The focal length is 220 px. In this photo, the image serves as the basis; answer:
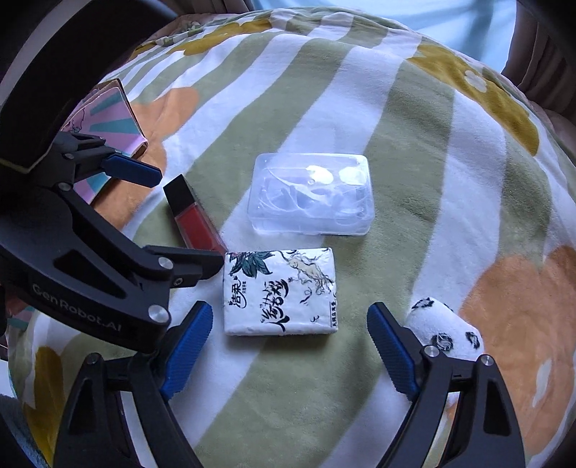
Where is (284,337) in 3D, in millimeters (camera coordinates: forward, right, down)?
(118, -2, 53)

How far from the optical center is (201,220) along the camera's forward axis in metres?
0.136

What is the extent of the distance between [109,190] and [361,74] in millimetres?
304

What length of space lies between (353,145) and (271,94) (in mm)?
119

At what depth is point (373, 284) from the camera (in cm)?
12.7

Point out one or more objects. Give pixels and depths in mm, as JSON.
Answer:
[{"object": "small white patterned roll", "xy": [446, 337], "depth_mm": 87}, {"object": "lip gloss tube", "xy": [194, 220], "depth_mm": 136}]

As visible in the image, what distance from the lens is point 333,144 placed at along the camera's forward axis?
0.547ft

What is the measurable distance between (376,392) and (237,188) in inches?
6.66

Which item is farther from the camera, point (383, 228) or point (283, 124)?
point (283, 124)

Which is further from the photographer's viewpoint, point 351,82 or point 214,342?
point 351,82

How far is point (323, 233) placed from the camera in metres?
0.138

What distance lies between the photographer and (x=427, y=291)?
121 millimetres

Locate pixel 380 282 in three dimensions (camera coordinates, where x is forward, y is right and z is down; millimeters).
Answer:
(127, 57, 23)

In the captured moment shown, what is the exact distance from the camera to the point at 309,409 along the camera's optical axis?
99 millimetres

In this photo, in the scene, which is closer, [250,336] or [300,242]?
[250,336]

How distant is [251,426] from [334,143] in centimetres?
21.2

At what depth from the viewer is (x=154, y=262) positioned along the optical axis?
78 millimetres

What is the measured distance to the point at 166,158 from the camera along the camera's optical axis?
0.187 m
